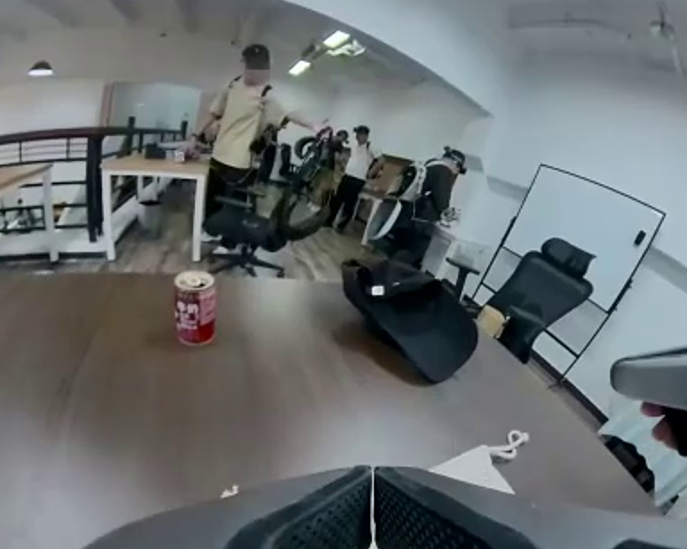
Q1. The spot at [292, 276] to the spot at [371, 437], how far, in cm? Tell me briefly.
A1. The estimated distance from the spot at [371, 437] to the spot at [292, 276] is 217.9 cm.

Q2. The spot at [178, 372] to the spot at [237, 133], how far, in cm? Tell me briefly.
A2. The estimated distance from the spot at [237, 133] to the spot at [178, 372] is 219.7 cm.

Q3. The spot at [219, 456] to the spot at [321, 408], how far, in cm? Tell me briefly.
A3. The estimated distance from the spot at [321, 408] to the spot at [219, 456] is 12.9 cm.

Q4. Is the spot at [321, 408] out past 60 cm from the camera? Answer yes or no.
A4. no

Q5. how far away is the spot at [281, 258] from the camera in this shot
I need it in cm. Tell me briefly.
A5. The spot at [281, 258] has a depth from the camera of 269.1 cm.

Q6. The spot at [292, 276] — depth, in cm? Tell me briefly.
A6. The spot at [292, 276] appears at a camera distance of 239.0 cm.

